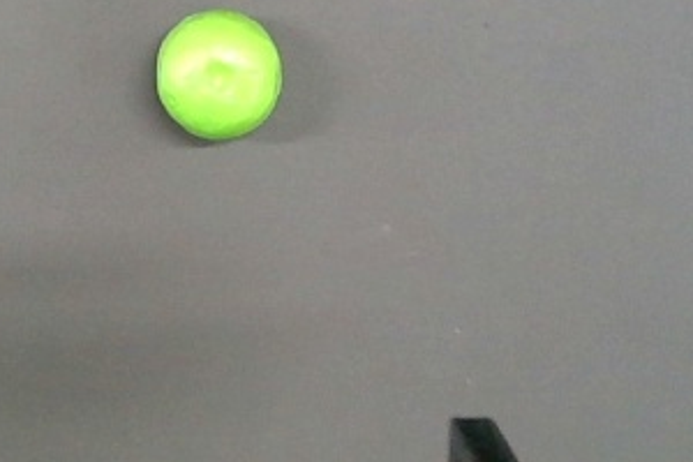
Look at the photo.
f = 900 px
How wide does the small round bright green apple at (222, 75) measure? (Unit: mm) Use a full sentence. The real width of the small round bright green apple at (222, 75) is roughly 75 millimeters.
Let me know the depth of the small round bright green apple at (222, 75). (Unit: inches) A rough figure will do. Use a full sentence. The range from the camera to the small round bright green apple at (222, 75) is 20 inches.
